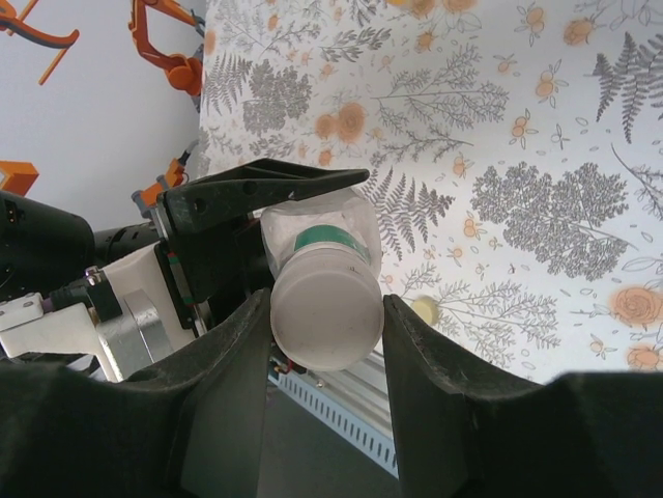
Question: What distance separates pixel (564, 45) from the camera?
(1) 0.318 m
(2) 0.470 m
Answer: 1

Question: depth from camera for the white cap near (324, 320)
(1) 0.220 m
(2) 0.137 m
Answer: 2

Question: Depth reading at pixel (425, 422)?
(1) 0.082 m
(2) 0.173 m
Answer: 1

Question: Pixel (171, 74): less than 0.49 m from camera?
(1) Yes
(2) No
Answer: 2

Question: Which is nearer to us in this shot, pixel (94, 201) or pixel (206, 200)?
(1) pixel (206, 200)
(2) pixel (94, 201)
Answer: 1

Question: How far is pixel (116, 246) located from the white cap near (324, 320)?
(1) 0.173 m
(2) 0.344 m
Answer: 1

Question: Need to know if pixel (116, 246) is further from the camera than pixel (188, 434).
(1) Yes
(2) No
Answer: 1

